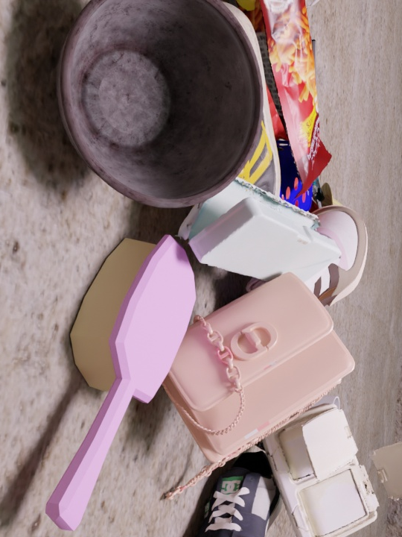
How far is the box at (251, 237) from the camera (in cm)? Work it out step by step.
Edges: (194, 207), (325, 272)
Physical size ~ 13.2 cm
Size in pixels = sqrt((325 - 194)**2 + (272 - 207)**2) = 146 px
Focal length ~ 680 px
Distance from the camera = focal length * physical size / size in pixels = 680 * 13.2 / 146 = 61.5 cm
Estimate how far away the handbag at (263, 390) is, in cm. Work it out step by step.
Edges: (165, 493), (354, 365)
Physical size ~ 21.8 cm
Size in pixels = sqrt((354 - 165)**2 + (493 - 365)**2) = 228 px
Distance from the camera = focal length * physical size / size in pixels = 680 * 21.8 / 228 = 65.0 cm
